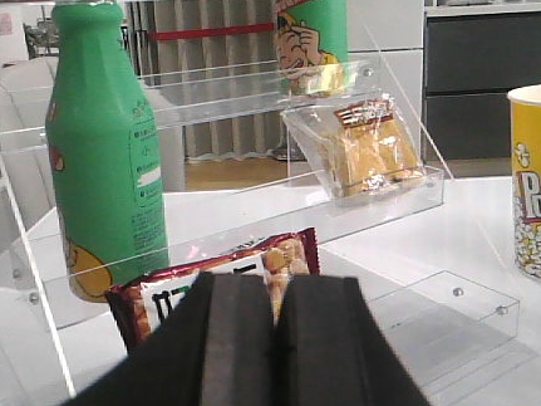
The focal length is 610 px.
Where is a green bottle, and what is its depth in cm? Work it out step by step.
Position in the image: (103, 156)
Edges: (45, 136), (154, 119)
Size in pixels = √((154 - 45)² + (136 - 119)²) = 110 px
Physical size ≈ 6.4 cm
Depth = focal length × physical size / size in pixels = 610 × 6.4 / 110 = 35.5 cm
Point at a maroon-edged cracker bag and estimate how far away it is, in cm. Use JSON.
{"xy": [278, 260], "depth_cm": 39.3}
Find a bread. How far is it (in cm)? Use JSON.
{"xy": [372, 145], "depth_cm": 51.3}
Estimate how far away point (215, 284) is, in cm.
11.1
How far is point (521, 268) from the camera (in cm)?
62.3
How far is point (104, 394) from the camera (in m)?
0.08
